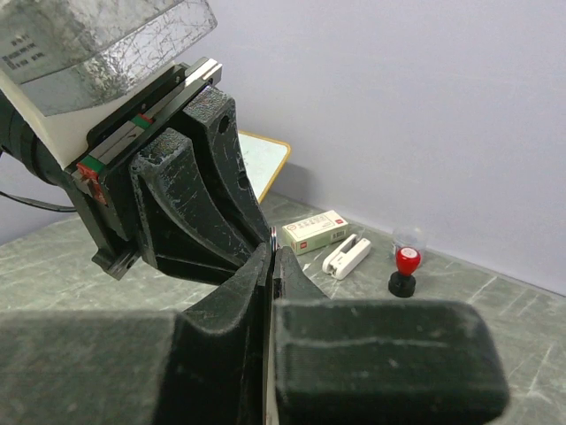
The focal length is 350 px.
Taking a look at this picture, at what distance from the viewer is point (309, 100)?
27.13 inches

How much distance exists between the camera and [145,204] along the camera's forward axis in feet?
0.455

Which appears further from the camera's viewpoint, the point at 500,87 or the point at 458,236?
the point at 458,236

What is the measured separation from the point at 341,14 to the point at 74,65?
23.50 inches

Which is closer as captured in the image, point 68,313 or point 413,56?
point 68,313

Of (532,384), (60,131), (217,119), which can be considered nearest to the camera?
(60,131)

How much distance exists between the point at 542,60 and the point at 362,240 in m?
0.363

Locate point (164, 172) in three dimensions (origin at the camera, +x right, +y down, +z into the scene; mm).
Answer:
(-44, -13, 122)

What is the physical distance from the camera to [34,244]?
0.658 metres

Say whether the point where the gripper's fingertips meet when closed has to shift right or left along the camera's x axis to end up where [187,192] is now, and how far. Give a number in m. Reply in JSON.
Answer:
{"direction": "left", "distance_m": 0.037}

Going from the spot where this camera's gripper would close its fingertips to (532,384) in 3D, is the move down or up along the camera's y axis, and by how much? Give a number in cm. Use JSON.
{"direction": "down", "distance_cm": 19.6}

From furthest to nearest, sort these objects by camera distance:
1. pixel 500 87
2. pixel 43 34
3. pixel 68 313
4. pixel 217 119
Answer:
pixel 500 87 → pixel 217 119 → pixel 43 34 → pixel 68 313

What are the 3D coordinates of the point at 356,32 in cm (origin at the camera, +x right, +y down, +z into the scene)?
(11.2, -29.5, 57.4)

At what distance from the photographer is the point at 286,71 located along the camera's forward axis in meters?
0.688

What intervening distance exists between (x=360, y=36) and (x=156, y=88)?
52.7 cm

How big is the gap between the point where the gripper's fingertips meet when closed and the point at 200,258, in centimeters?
5.6

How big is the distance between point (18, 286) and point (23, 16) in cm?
64.8

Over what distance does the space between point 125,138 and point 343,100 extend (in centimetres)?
57.5

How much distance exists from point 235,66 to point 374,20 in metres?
0.328

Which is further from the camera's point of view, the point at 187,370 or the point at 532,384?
the point at 532,384

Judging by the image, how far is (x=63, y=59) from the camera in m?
0.072

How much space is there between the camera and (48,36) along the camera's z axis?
0.071 metres

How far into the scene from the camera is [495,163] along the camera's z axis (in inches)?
21.35

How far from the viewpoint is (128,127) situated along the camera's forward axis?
12.5cm

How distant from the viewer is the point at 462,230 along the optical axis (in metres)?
0.620

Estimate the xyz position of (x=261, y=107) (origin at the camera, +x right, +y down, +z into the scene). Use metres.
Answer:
(-0.062, -0.226, 0.768)

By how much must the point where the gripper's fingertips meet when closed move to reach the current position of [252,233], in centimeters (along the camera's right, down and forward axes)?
(-1.6, -0.5, 2.5)
